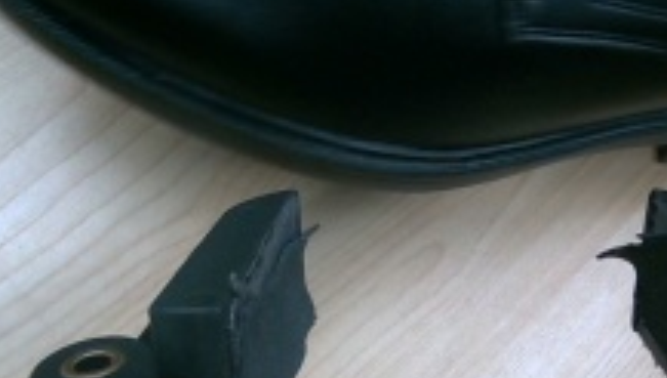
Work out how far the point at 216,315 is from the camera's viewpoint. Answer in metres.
0.08 metres.
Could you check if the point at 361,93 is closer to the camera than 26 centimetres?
Yes.
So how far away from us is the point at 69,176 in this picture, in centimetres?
23 centimetres.
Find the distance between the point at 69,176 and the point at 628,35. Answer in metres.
0.18 metres.
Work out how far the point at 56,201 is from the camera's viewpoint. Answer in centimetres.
23 centimetres.
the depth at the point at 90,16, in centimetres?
16 centimetres.
